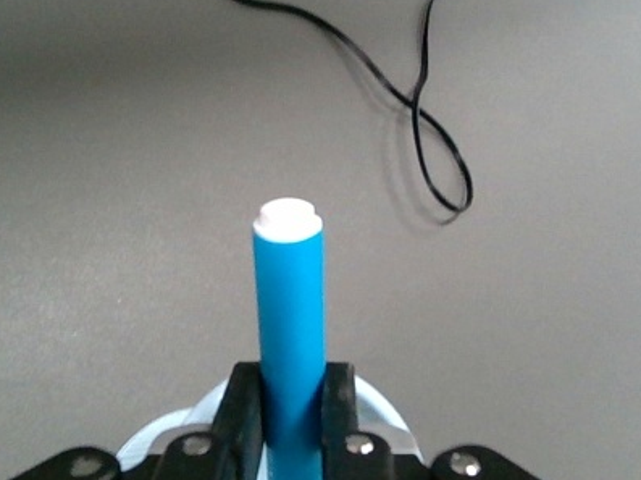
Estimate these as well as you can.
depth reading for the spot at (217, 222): 30 cm
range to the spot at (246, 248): 31 cm
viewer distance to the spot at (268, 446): 16 cm
